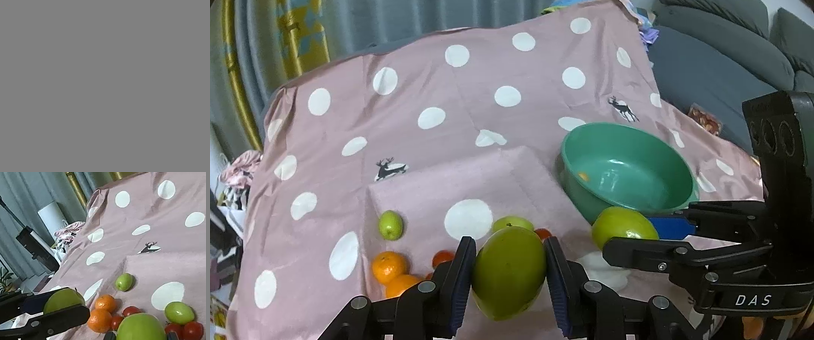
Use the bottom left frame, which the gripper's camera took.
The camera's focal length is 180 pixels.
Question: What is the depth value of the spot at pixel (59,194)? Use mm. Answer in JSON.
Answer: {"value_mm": 1350}

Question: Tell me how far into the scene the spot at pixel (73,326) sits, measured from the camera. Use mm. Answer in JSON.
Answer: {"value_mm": 135}

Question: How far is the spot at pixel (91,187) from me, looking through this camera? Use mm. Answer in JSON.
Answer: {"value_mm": 1106}

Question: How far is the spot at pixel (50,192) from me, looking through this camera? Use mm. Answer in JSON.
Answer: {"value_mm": 1380}

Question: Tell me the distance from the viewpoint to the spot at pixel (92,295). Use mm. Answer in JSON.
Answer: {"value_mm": 384}

